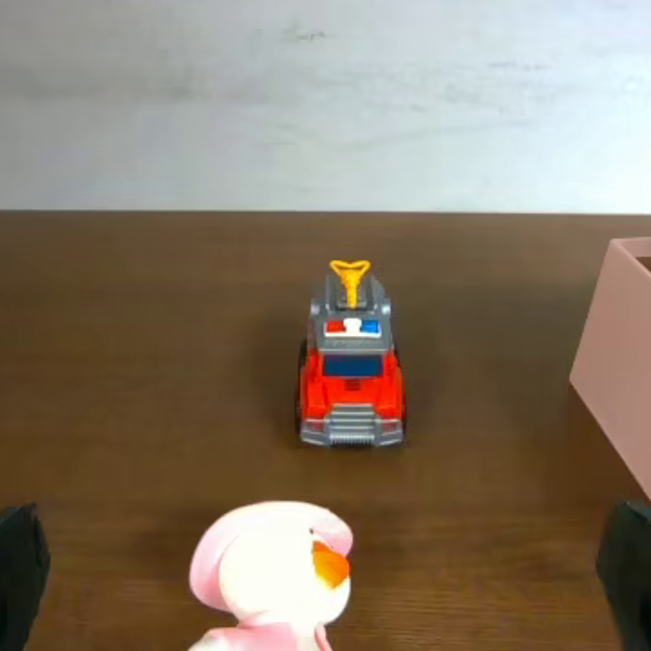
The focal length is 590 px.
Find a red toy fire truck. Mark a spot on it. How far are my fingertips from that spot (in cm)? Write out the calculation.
Where the fingertips would meet: pixel (321, 534), depth ≈ 9.5 cm
Red toy fire truck: pixel (351, 389), depth ≈ 32.5 cm
Ahead = object depth − fingertip depth = 32.5 − 9.5 = 23.0 cm
Right of the fingertips ≈ 1.4 cm
Down from the fingertips ≈ 0.1 cm
Distance = √(ahead² + right² + down²) = √(23.0² + 1.4² + 0.1²) = 23.0 cm
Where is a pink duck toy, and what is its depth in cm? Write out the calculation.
Location: (272, 566)
Edges: (190, 575), (348, 575)
Apparent span = 348 − 190 = 158 px
Real span ≈ 6.7 cm
Depth = focal length × real span / apparent span = 590 × 6.7 / 158 = 25.0 cm
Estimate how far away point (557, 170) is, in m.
0.60
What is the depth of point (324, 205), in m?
0.63
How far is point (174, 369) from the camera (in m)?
0.41
